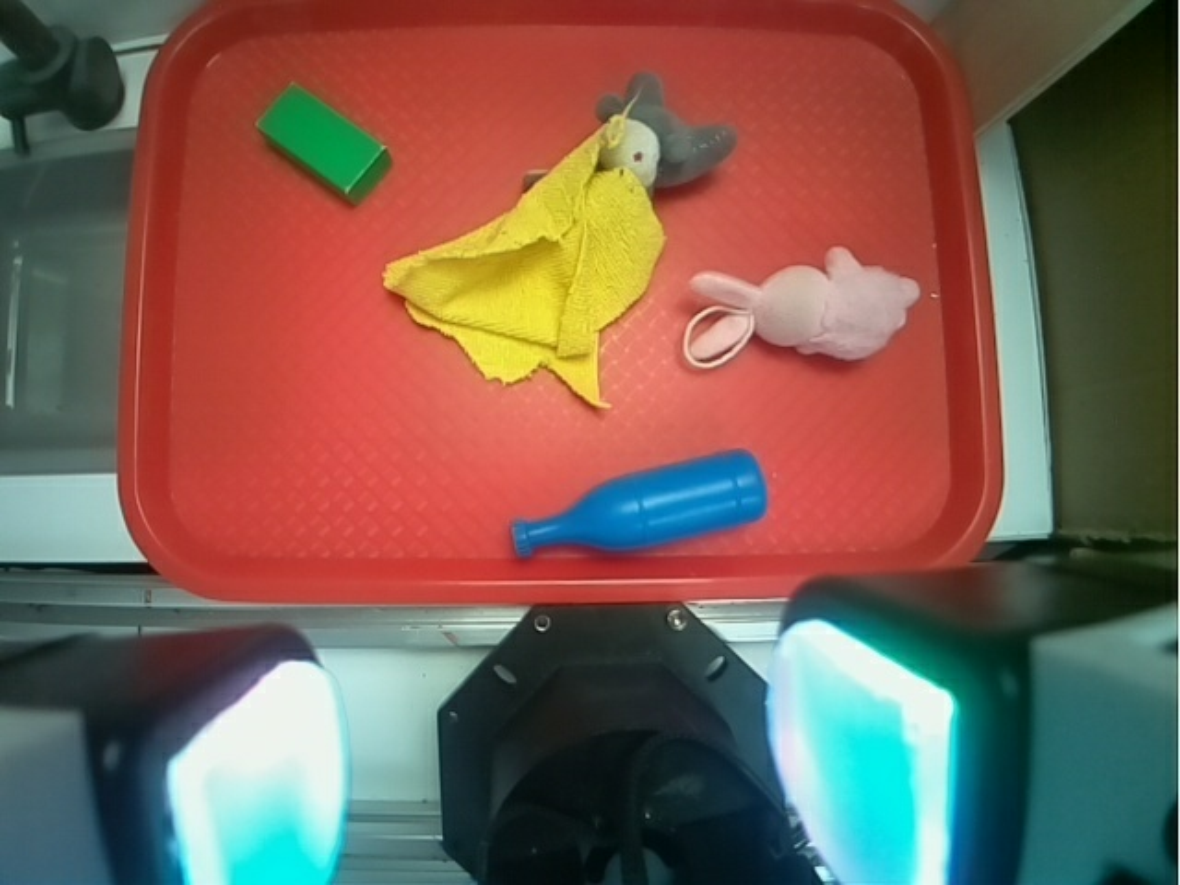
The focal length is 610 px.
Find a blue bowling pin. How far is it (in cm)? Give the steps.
Pixel: (646, 504)
Edge pixels: (513, 541), (766, 481)
Apparent size = sqrt((766 - 513)**2 + (541 - 481)**2) = 260 px
True size ~ 11.1 cm
Distance from the camera = focal length * true size / apparent size = 610 * 11.1 / 260 = 26.0 cm
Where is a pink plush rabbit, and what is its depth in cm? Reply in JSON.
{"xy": [812, 306], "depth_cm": 25.9}
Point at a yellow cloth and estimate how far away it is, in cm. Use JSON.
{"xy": [535, 277], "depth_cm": 26.6}
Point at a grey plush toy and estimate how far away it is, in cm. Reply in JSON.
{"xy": [673, 133], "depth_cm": 25.4}
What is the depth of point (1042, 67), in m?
0.24
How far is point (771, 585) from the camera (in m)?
0.27
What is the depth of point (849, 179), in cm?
29.3
